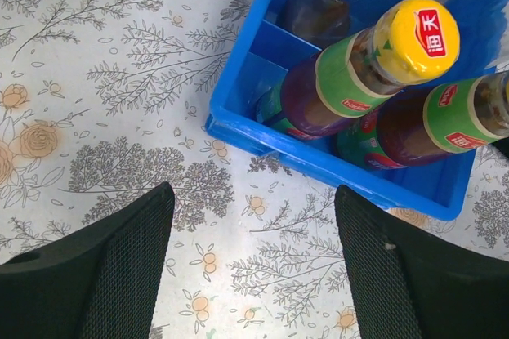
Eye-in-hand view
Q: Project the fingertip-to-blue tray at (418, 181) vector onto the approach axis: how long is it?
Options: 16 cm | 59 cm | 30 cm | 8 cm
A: 8 cm
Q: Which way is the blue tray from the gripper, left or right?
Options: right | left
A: right
